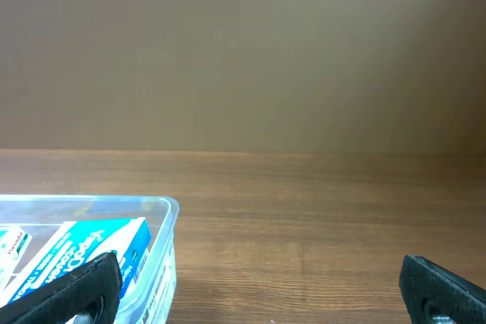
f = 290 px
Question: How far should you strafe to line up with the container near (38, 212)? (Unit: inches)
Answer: Left by 9.2 in.

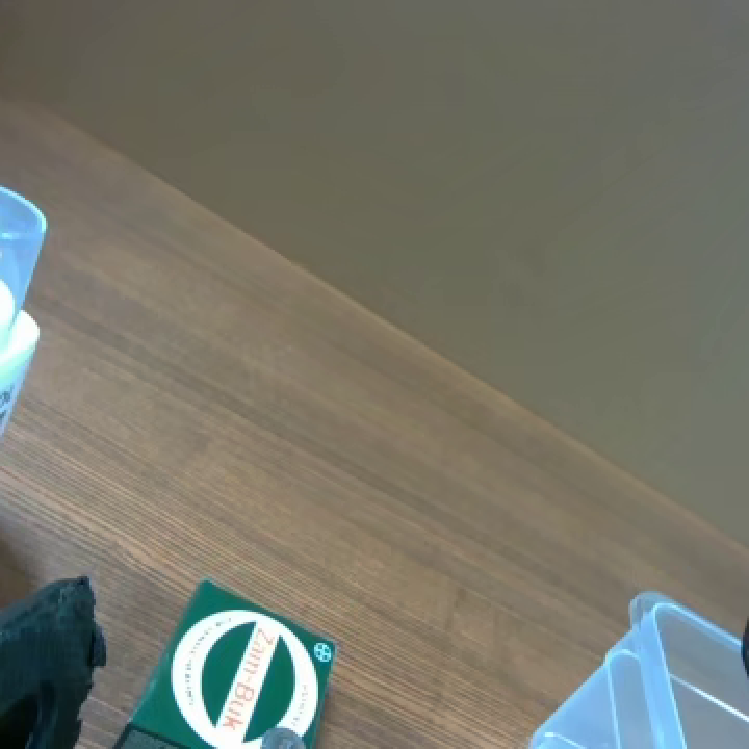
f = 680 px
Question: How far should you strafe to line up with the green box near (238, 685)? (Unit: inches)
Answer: Left by 2.6 in.

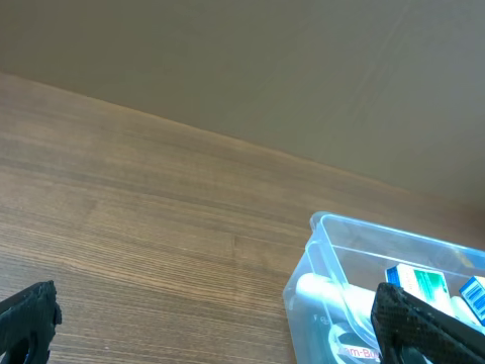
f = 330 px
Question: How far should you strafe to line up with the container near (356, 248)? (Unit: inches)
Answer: Right by 5.3 in.

